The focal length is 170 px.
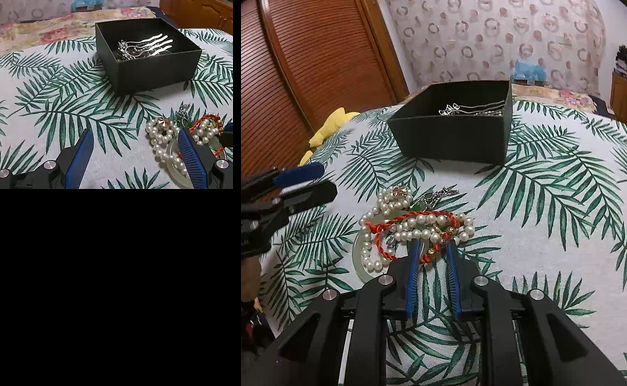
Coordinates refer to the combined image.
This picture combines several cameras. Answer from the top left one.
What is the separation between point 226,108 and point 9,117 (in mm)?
308

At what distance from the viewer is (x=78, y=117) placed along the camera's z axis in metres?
0.204

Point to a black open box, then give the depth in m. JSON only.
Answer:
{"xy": [150, 69], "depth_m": 0.207}

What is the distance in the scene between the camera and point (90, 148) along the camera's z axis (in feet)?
0.370

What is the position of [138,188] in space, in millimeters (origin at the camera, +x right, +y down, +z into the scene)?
(18, 90, 143)

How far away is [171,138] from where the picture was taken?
0.567 ft

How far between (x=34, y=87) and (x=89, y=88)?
0.298 ft

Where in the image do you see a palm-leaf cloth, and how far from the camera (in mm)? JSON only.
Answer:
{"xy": [40, 110], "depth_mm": 209}

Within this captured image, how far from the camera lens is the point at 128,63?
0.620 feet

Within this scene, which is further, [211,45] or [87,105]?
[211,45]

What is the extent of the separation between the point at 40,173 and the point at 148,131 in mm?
133

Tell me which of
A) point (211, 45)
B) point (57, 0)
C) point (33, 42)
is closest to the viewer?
point (211, 45)

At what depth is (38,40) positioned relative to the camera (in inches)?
39.40

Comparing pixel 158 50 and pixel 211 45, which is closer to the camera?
pixel 158 50

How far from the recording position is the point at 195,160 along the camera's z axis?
0.256 feet

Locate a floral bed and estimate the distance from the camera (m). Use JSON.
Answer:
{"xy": [58, 33], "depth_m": 1.061}

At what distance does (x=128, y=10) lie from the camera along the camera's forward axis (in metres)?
1.357

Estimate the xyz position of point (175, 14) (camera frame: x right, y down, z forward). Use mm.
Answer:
(700, -977, 1804)

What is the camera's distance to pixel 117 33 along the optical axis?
0.289 meters

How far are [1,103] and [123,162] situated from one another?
0.651 feet
